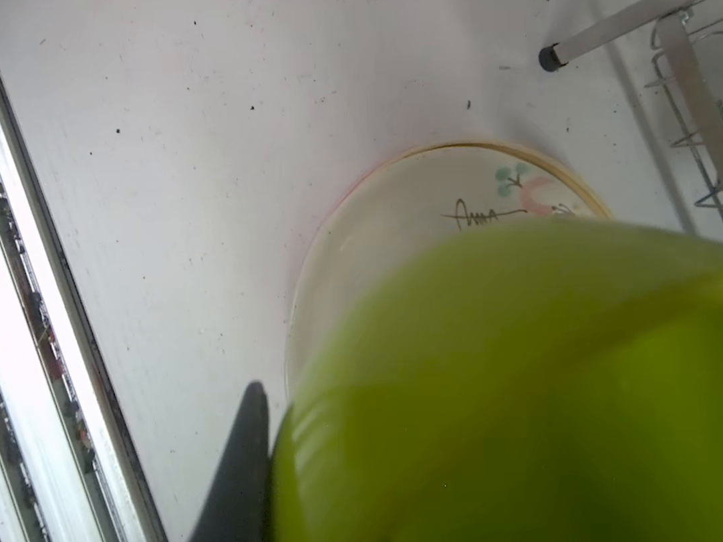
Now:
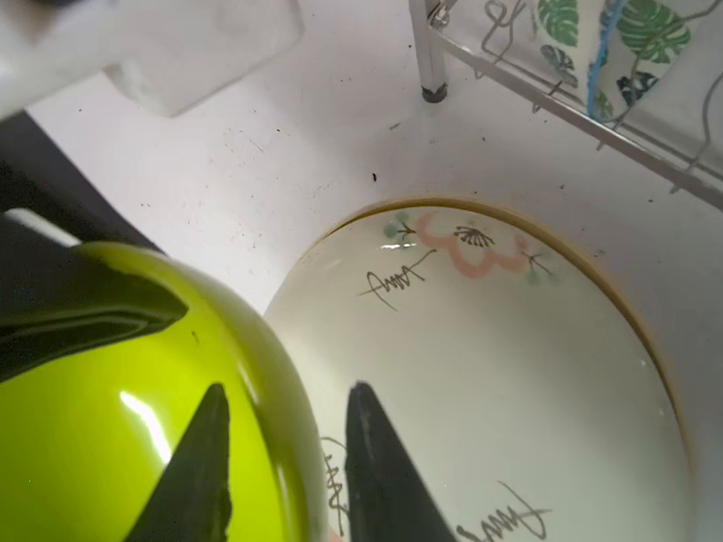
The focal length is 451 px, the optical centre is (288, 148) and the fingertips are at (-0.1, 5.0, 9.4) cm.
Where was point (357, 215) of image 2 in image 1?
[463, 142]
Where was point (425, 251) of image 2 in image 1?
[517, 208]
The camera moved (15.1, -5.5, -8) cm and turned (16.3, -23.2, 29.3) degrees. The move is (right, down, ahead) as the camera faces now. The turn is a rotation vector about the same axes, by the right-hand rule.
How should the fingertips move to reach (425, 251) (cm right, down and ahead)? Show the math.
Same point in image 1: (517, 208)
Lens distortion: small
Without the rotation = (517, 208) rotated by (-16.3, 23.2, -29.3) degrees = (884, 152)
Shift in x = 884 - 425 = 459 px
Pixels from centre = 884 - 288 = 596 px
Depth = (focal length * move right - pixels from centre * move ahead) / shift = (451 * 15.1 - 596 * (-8)) / 459 = (6810.1 - (-4768)) / 459 = 11578.1 / 459 = 25.2 cm
Right of the camera ~ 7.7 cm
Down from the camera ~ 5.4 cm
Offset = (right, down, depth) - fingertips = (7.7, 5.4, 25.2) - (-0.1, 5.0, 9.4) = (7.8, 0.4, 15.8) cm
Between the fingers? no
